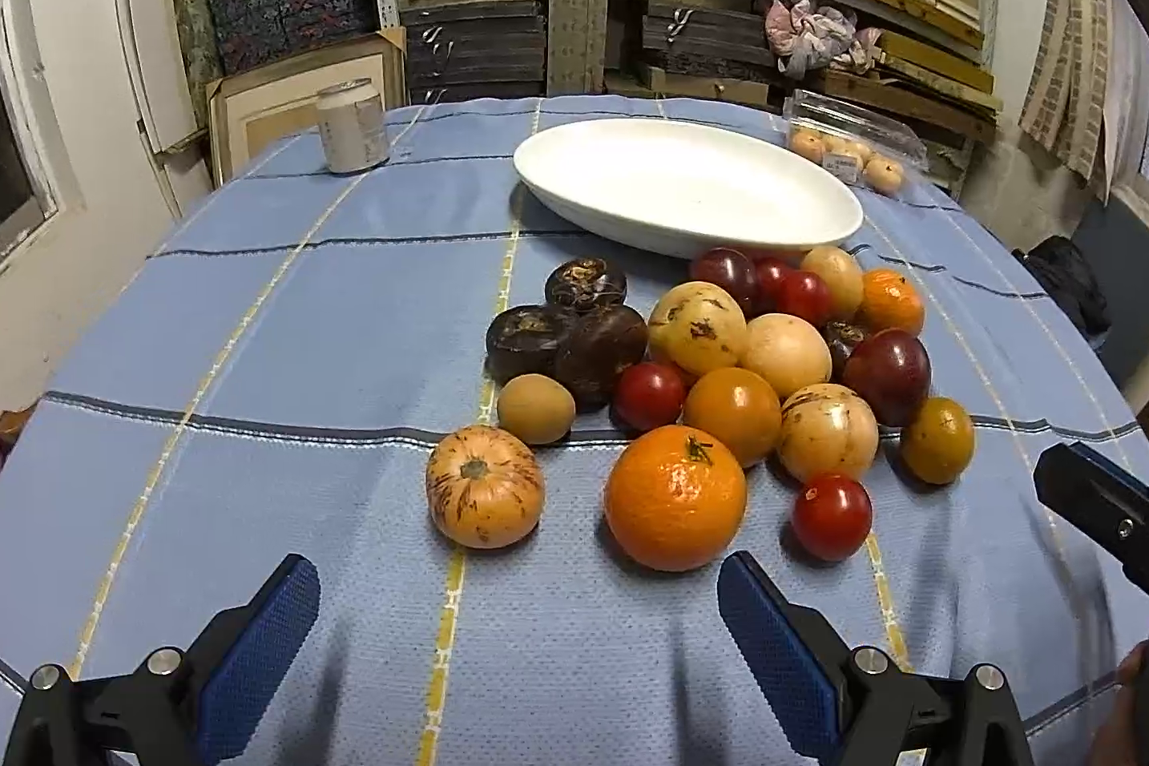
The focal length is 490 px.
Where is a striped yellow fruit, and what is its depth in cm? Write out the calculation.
Pixel: (484, 485)
Edge pixels: (485, 425), (485, 550)
Span in the image = 550 − 425 = 125 px
Physical span ≈ 4.1 cm
Distance = focal length × physical span / span in the image = 490 × 4.1 / 125 = 16.1 cm
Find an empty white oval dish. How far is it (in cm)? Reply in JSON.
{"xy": [687, 184], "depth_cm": 35.1}
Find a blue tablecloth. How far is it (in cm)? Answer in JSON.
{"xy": [278, 368], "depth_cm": 23.4}
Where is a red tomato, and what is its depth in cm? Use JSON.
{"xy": [832, 517], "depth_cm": 13.6}
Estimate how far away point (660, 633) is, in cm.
14.2
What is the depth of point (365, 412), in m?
0.211
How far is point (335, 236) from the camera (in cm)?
32.7
